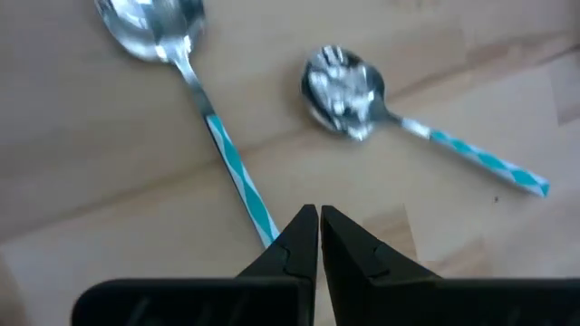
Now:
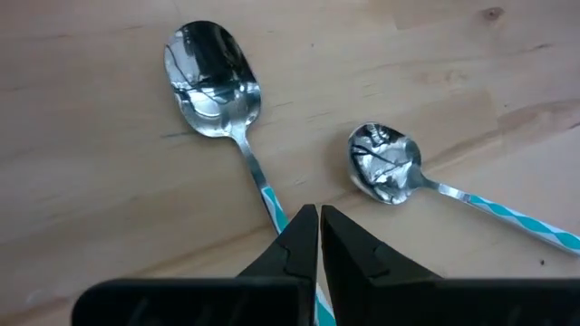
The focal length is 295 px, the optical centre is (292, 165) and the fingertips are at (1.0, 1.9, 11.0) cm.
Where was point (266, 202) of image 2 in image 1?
[214, 135]
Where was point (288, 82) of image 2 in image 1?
out of view
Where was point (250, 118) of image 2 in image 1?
[190, 35]
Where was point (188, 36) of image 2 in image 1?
out of view
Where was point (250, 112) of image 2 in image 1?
[190, 28]
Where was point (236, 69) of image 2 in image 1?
out of view
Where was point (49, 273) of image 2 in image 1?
out of view
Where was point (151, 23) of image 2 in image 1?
out of view
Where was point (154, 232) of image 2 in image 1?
[87, 167]
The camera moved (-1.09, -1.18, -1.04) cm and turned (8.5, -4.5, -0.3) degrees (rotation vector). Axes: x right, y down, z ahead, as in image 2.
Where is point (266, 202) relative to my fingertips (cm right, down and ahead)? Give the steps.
In image 1: (214, 135)
Lens distortion: small
Without the rotation = (214, 135) rotated by (-8.5, 4.5, 0.3) degrees = (239, 179)
Disparity in x = 239 - 266 = -27 px
Pixels from centre = 239 - 292 = -53 px
Depth = (focal length * move right - pixels from centre * move ahead) / disparity = (295 * (-1.09) - (-53) * (-1.04)) / (-27) = (-321.55 - 55.12) / (-27) = -376.67 / (-27) = 14.0 cm
Right of the camera = (x - centre x) * depth / focal length = (266 - 292) * 14.0 / 295 = -1.2 cm
Down from the camera = (y - centre y) * depth / focal length = (202 - 165) * 14.0 / 295 = 1.8 cm
From the fingertips = (right, down, depth) - fingertips = (-1.2, 1.8, 14.0) - (1.0, 1.9, 11.0) = (-2.2, -0.1, 3.0) cm
Between the fingers? no
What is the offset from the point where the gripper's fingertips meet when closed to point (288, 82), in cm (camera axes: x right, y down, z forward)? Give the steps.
In image 1: out of view, so can't triangulate
Depth by eye ≈ 14.5 cm
Right of the camera = (x - centre x) * depth / focal length = (288 - 292) * 14.5 / 295 = -0.2 cm
Down from the camera = (y - centre y) * depth / focal length = (82 - 165) * 14.5 / 295 = -4.1 cm
From the fingertips = (right, down, depth) - fingertips = (-0.2, -4.1, 14.5) - (1.0, 1.9, 11.0) = (-1.2, -6.0, 3.5) cm
Between the fingers? no
